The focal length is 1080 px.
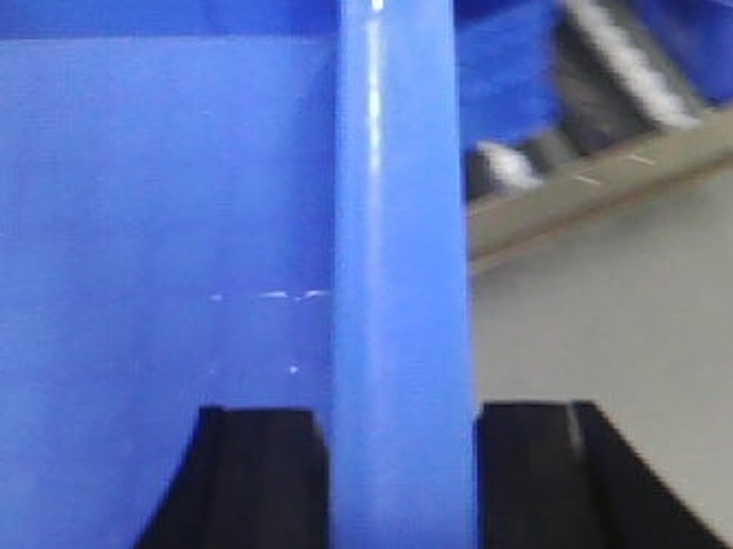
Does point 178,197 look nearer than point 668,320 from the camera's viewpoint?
Yes

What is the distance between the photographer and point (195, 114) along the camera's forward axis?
0.318 metres

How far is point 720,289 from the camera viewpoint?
1245 millimetres

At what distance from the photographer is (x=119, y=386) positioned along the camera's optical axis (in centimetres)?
28.9

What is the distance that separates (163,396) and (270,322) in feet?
0.123

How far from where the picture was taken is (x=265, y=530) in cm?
9.7

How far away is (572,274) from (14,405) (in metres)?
1.156

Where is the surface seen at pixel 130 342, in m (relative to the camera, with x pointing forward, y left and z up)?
(0.293, 0.064, -0.018)

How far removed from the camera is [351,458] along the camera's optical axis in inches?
4.27

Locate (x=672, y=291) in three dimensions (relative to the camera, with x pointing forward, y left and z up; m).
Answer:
(1.255, -0.359, -0.021)

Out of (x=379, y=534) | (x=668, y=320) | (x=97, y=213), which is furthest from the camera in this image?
(x=668, y=320)

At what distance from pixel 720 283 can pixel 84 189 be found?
1.068 m

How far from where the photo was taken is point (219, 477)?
103 mm

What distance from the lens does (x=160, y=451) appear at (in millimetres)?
284

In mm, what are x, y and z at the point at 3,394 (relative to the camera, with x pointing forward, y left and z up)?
(291, 96, -32)

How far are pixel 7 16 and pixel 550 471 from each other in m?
0.249

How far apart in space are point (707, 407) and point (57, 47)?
0.953 metres

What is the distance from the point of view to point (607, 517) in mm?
96

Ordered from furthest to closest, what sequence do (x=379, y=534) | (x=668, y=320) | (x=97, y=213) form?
(x=668, y=320)
(x=97, y=213)
(x=379, y=534)

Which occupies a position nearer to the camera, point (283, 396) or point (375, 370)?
point (375, 370)

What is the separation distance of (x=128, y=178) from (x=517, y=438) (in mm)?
221

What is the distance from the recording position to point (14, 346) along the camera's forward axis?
295mm

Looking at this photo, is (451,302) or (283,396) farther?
(283,396)
